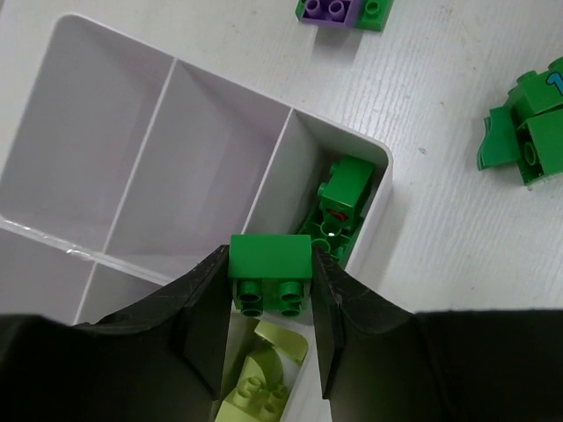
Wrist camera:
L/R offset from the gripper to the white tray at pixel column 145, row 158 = left by 5.6 centimetres
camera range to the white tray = 15.4 centimetres
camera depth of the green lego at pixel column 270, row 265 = 12.8 centimetres
